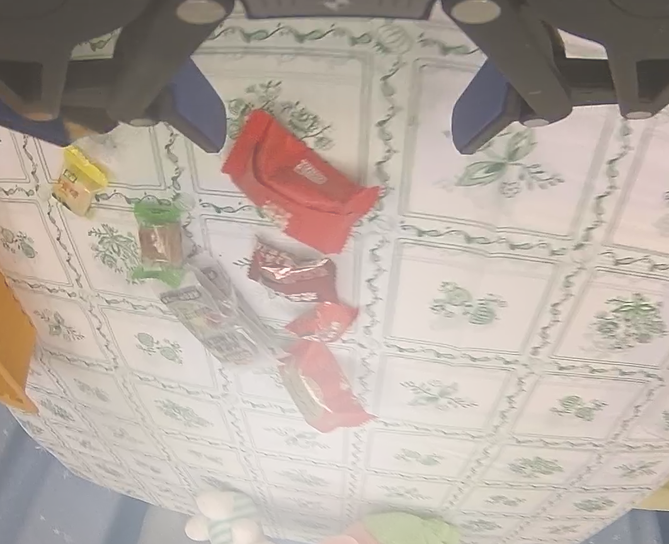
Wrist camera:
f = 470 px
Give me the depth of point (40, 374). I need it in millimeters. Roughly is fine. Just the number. 404
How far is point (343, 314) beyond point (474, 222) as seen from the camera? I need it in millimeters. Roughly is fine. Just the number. 43
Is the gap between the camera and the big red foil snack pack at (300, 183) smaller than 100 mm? no
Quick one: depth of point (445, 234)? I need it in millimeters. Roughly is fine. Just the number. 213
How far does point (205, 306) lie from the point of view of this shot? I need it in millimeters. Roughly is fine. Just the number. 248
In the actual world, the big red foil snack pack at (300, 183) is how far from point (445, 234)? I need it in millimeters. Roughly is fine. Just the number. 72
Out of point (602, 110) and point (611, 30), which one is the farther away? point (602, 110)
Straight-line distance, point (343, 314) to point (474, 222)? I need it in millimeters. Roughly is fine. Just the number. 85
